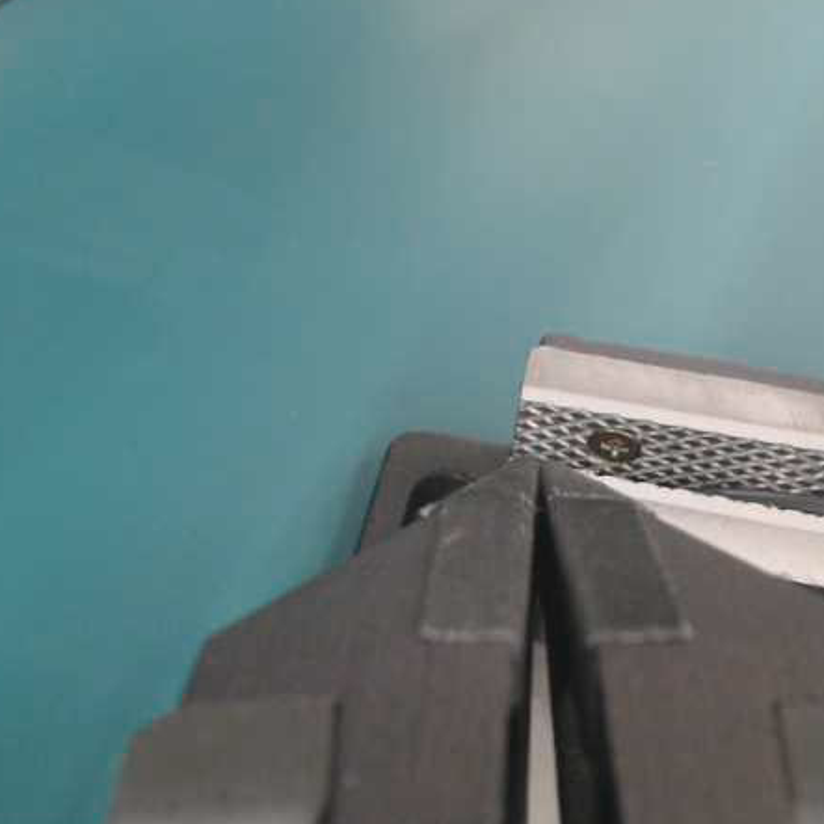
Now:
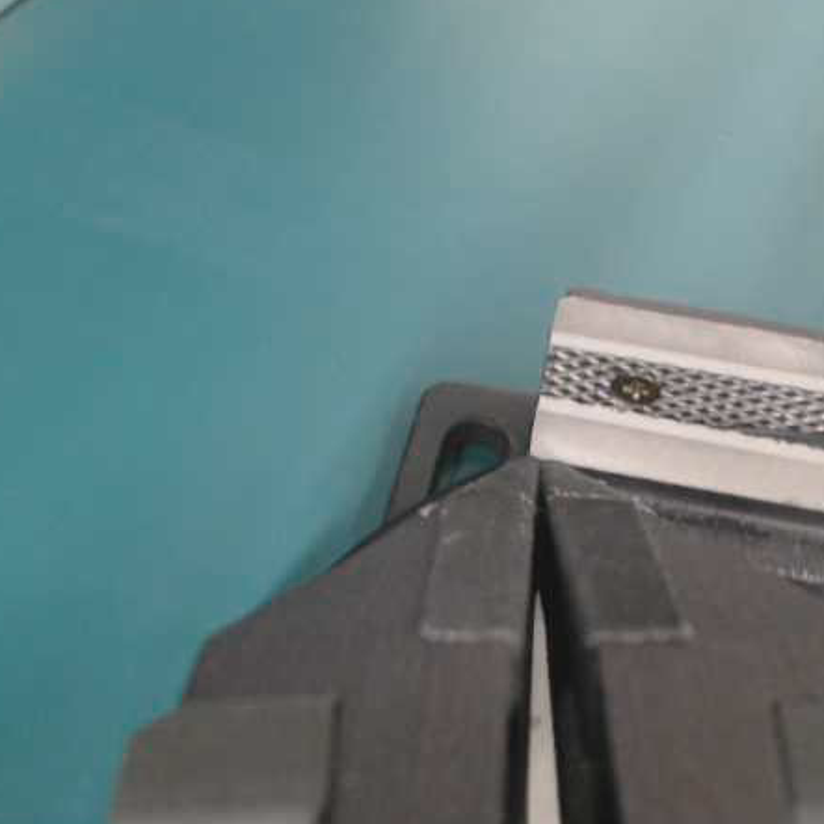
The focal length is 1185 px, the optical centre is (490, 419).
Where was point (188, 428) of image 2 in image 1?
[135, 484]
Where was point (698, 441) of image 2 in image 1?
[683, 507]
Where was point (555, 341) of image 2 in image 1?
[526, 395]
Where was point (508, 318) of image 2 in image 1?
[481, 361]
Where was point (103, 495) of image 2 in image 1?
[40, 559]
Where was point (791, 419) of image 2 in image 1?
[782, 478]
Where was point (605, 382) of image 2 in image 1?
[581, 439]
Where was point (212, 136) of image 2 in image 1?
[170, 166]
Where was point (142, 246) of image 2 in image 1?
[91, 285]
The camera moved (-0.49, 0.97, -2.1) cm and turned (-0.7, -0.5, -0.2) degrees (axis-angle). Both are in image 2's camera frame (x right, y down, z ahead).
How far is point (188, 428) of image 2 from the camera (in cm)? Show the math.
Match in image 1: (135, 484)
Lens distortion: small
With the camera's turn undone = (135, 484) rotated by (0.7, 0.5, 0.2) degrees = (146, 468)
Disparity in x = 146 − 188 = -42 px
Pixels from centre = 146 − 490 = -344 px
Depth = (focal length × move right − pixels from centre × move ahead) / disparity = (1185 × (-0.49) − (-344) × (-2.1)) / (-42) = (-580.65 − 722.4) / (-42) = -1303.05 / (-42) = 31.0 cm
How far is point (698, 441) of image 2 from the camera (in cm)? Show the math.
Match in image 1: (683, 507)
Lens distortion: small
With the camera's turn undone = (683, 507) rotated by (0.7, 0.5, 0.2) degrees = (693, 493)
Disparity in y = 493 − 441 = 52 px
Pixels from centre = 493 − 419 = 74 px
Depth = (focal length × move down − pixels from centre × move ahead) / disparity = (1185 × 0.97 − 74 × (-2.1)) / 52 = (1149.45 − (-155.4)) / 52 = 1304.85 / 52 = 25.1 cm
